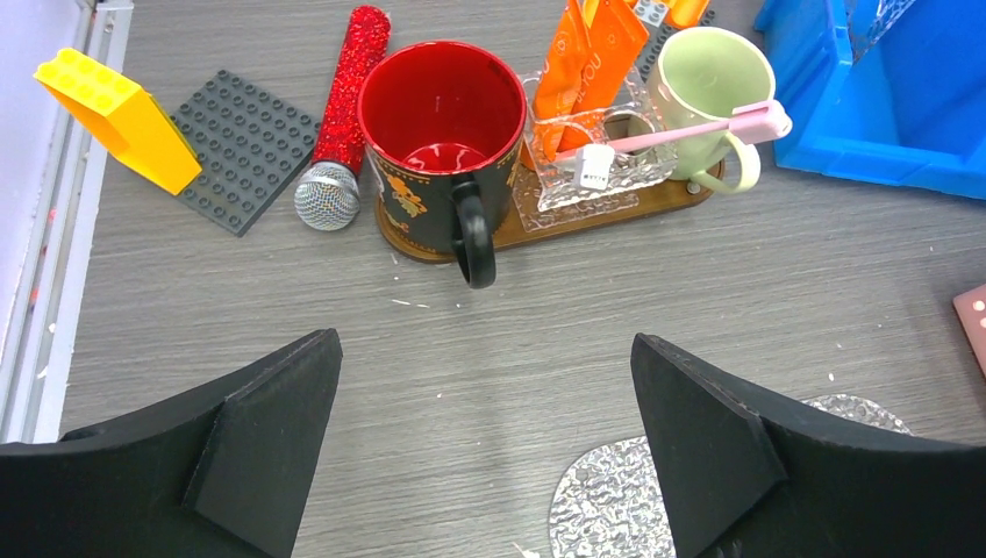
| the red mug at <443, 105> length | 14.2 centimeters. |
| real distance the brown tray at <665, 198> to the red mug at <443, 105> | 20.0 centimeters. |
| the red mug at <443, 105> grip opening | 9.4 centimeters. |
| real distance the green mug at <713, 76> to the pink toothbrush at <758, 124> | 15.2 centimeters. |
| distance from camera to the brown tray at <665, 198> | 42.5 centimeters. |
